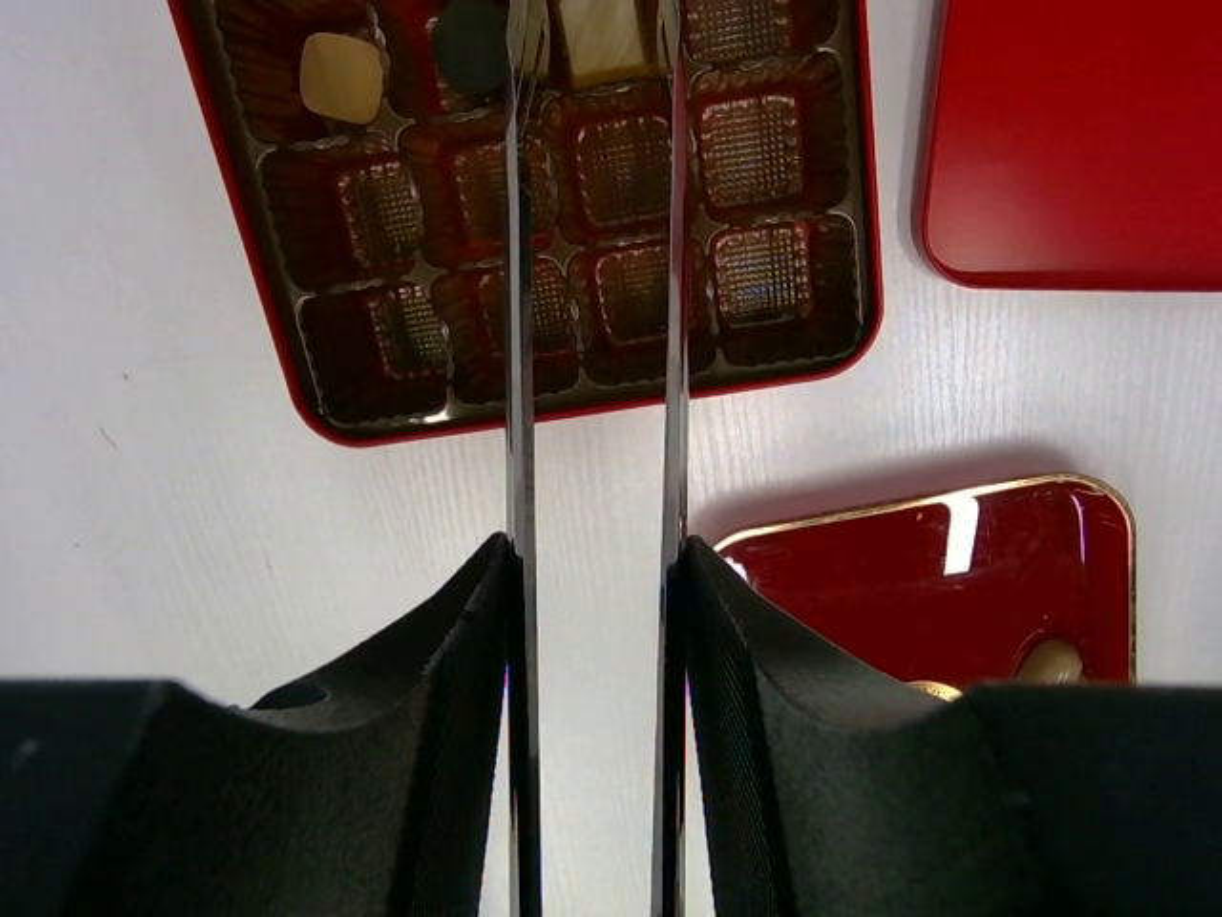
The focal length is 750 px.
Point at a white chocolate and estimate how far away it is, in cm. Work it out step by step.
Location: (340, 65)
Opposite edges: (300, 73), (383, 83)
Span in pixels = sqrt((383 - 300)^2 + (83 - 73)^2) = 84 px
True span ≈ 2.7 cm
Distance from the camera = focal length * true span / span in pixels = 750 * 2.7 / 84 = 24.1 cm
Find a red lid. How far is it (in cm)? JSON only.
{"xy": [1075, 144], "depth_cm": 24.4}
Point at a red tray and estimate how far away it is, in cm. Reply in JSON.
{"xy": [944, 587], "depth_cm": 30.3}
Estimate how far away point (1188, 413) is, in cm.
27.6
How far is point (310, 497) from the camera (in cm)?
30.9
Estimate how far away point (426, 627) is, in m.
0.096
